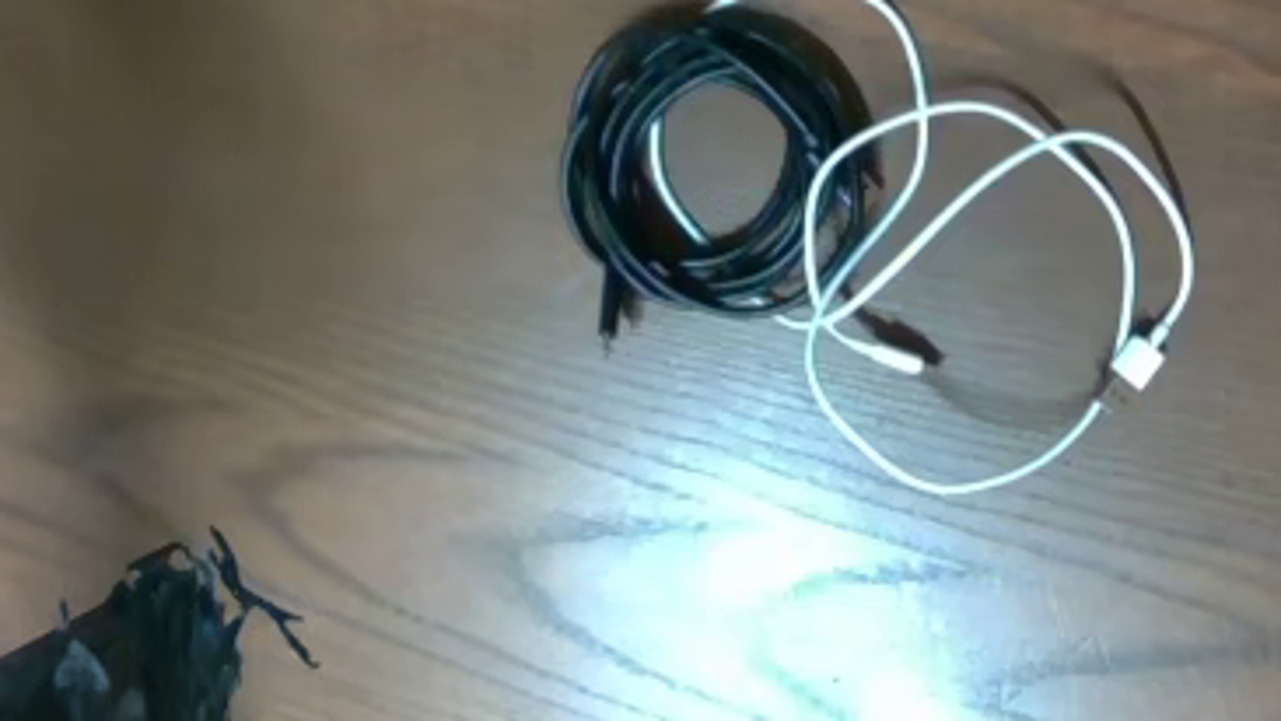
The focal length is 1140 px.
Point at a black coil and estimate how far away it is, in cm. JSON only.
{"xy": [673, 54], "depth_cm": 39.2}
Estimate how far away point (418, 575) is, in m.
0.452
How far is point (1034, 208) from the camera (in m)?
0.385
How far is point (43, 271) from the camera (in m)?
0.473
